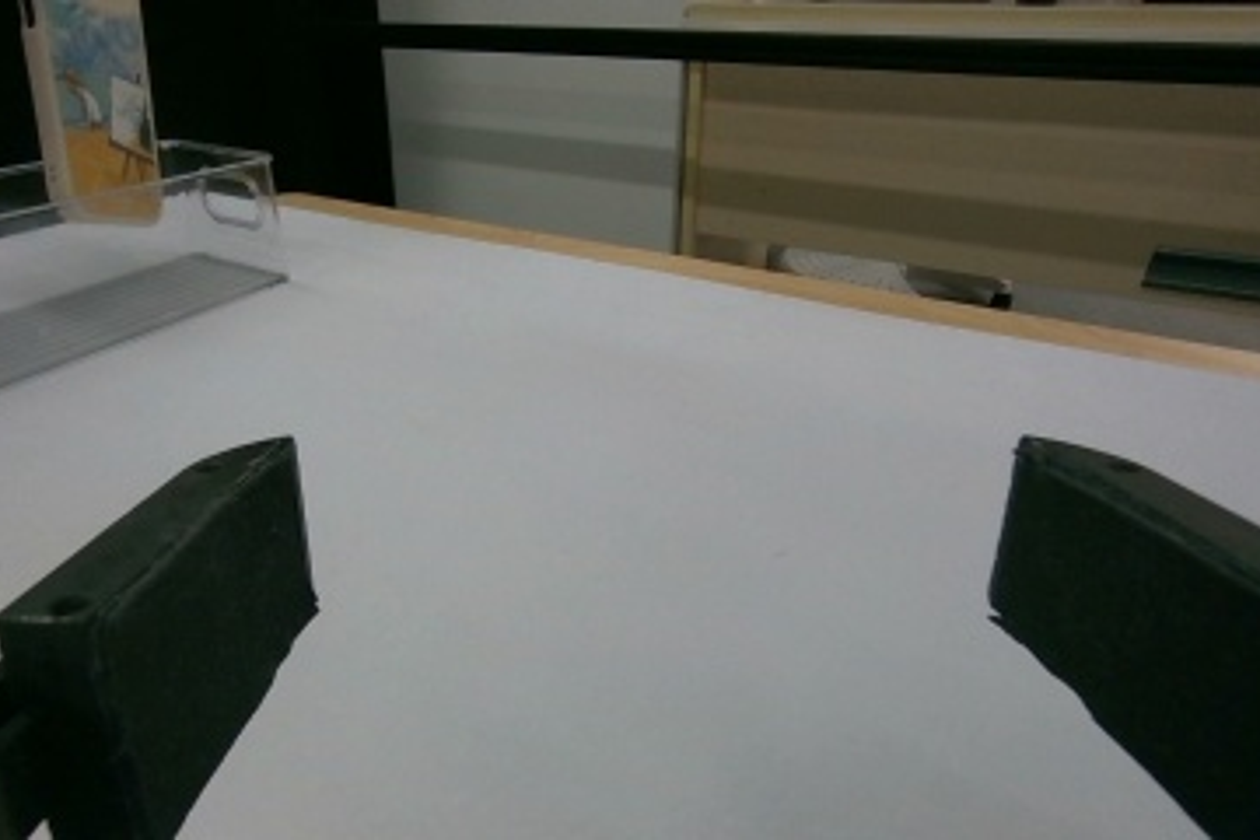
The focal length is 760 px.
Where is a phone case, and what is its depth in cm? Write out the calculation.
Pixel: (68, 36)
Opposite edges: (35, 115), (147, 103)
Size in the image = sqrt((147 - 35)**2 + (115 - 103)**2) = 113 px
Physical size ~ 5.8 cm
Distance from the camera = focal length * physical size / size in the image = 760 * 5.8 / 113 = 39.0 cm
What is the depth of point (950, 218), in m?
1.34
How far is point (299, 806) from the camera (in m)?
0.17
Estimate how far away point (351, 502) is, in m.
0.27
